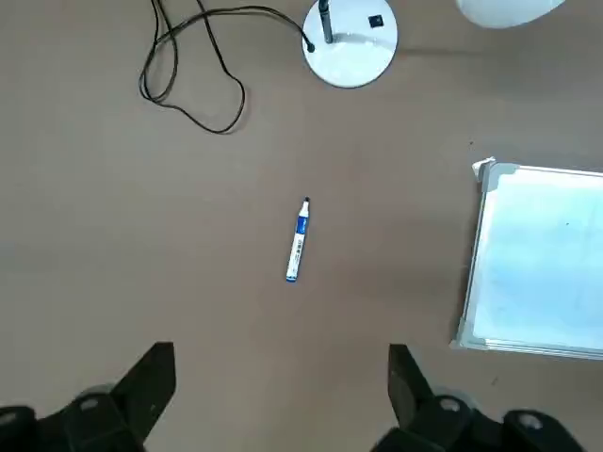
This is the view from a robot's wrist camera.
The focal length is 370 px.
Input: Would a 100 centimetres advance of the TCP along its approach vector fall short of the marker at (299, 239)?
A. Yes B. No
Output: B. No
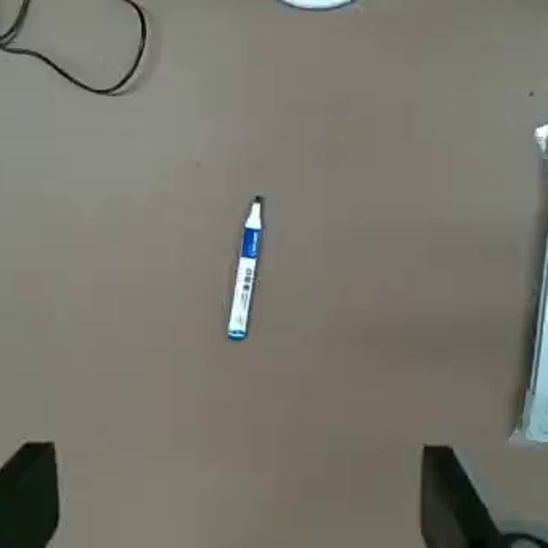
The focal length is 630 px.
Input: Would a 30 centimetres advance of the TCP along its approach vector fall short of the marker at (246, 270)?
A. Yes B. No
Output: A. Yes
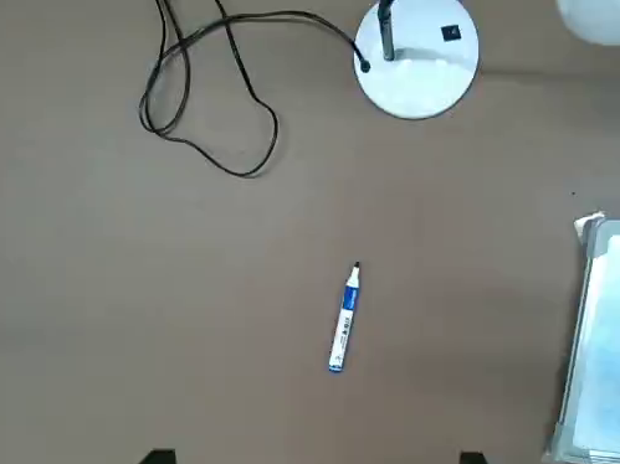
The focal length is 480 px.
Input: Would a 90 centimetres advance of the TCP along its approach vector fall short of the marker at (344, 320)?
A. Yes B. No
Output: B. No
